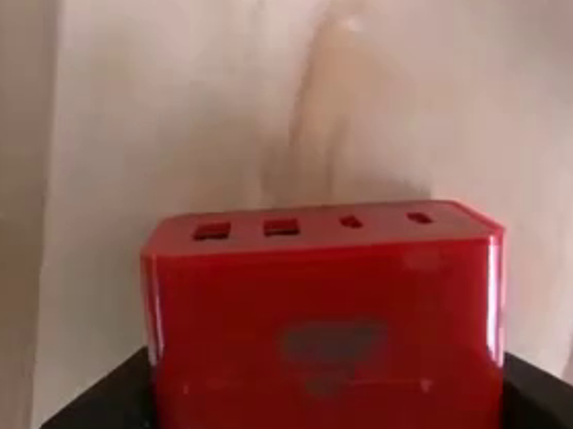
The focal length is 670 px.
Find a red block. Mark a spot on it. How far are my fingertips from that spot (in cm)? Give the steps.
Where the fingertips would meet: pixel (333, 368), depth ≈ 10.9 cm
Red block: pixel (322, 378), depth ≈ 8.0 cm
Ahead = object depth - fingertip depth = 8.0 - 10.9 = -2.9 cm
Right of the fingertips ≈ -0.4 cm
Down from the fingertips ≈ -0.4 cm
Straight-line distance = sqrt(ahead^2 + right^2 + down^2) = sqrt((-2.9)^2 + (-0.4)^2 + (-0.4)^2) = 3.0 cm
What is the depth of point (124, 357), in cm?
10.0
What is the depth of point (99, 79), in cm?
9.1
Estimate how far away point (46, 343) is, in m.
0.099
